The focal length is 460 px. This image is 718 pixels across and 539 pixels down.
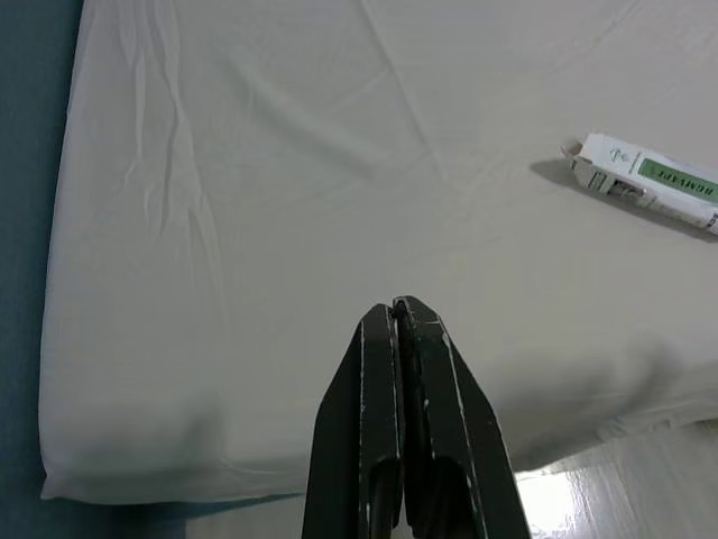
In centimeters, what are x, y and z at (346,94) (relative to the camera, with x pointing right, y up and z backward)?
(-2.1, 19.1, -50.2)

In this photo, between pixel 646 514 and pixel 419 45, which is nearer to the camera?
pixel 419 45

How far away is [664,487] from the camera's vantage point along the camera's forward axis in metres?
0.698

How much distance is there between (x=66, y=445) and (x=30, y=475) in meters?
0.059

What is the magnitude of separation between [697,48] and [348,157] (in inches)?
14.01

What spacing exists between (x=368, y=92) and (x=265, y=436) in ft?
1.183

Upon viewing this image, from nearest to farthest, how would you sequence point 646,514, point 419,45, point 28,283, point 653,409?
point 653,409, point 28,283, point 419,45, point 646,514

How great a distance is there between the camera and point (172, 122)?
521 millimetres

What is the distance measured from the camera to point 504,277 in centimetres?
38.2

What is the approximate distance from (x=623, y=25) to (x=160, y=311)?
546 millimetres

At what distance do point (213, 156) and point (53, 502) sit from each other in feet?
1.195

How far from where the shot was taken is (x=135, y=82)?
561mm

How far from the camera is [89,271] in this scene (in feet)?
1.463

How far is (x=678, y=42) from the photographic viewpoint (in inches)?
17.96

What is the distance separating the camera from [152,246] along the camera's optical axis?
1.475 feet

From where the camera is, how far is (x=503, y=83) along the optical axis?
46.9cm

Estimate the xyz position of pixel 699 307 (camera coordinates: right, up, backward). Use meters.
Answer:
(0.254, -0.029, -0.349)

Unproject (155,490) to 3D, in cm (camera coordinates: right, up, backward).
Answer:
(-17.7, -18.6, -38.6)

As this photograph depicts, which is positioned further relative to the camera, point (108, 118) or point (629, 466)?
point (629, 466)

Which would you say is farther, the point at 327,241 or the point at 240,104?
the point at 240,104

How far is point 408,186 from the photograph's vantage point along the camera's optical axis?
0.436m

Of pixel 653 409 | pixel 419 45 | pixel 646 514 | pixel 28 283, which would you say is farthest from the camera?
pixel 646 514

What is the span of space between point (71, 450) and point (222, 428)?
0.434ft
